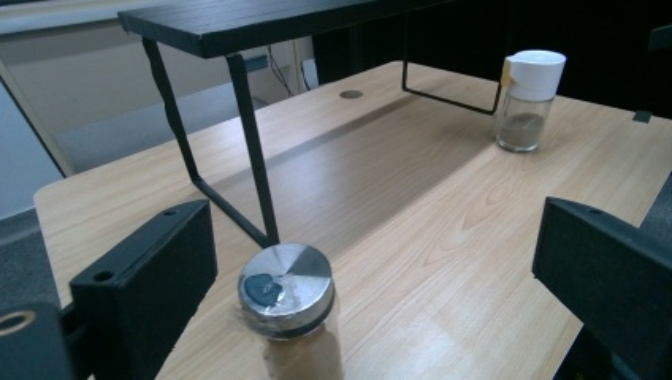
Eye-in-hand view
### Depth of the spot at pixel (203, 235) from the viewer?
Somewhere near 8.7cm.

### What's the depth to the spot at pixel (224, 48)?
Around 23.4cm.

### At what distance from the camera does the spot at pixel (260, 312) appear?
The camera is 19.1cm from the spot at pixel (260, 312).

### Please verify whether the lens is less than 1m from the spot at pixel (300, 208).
yep

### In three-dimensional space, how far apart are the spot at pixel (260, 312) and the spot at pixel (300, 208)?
Somewhere around 23.7cm.

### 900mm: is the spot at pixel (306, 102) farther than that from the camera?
nope

